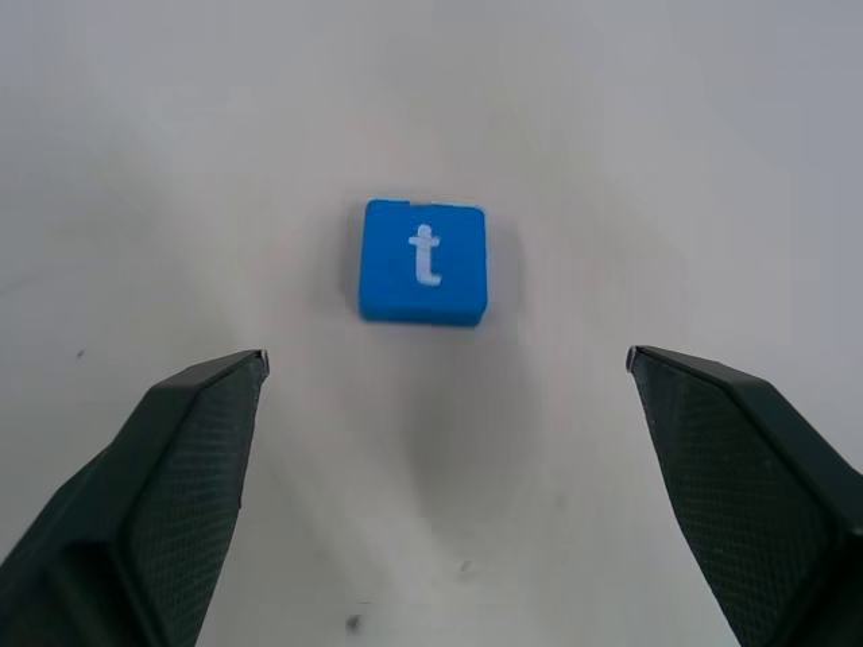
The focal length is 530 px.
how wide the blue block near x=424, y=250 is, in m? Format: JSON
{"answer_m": 0.03}
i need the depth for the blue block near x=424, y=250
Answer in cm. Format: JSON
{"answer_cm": 14}
